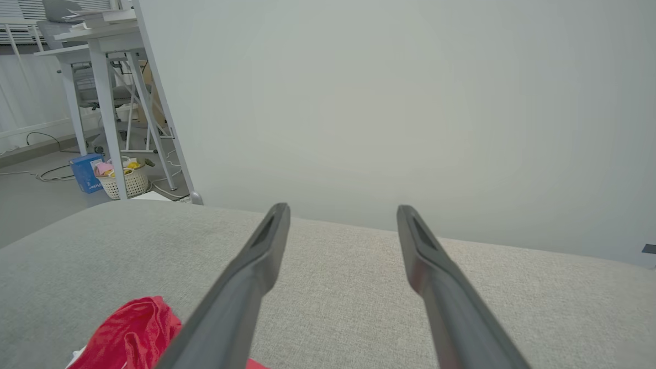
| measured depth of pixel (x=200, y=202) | 91.4 cm. |
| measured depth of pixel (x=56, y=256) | 42.2 cm. |
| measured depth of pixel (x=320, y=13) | 52.2 cm. |
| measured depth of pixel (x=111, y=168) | 154.6 cm. |
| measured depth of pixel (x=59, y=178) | 196.0 cm. |
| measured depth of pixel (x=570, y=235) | 50.9 cm. |
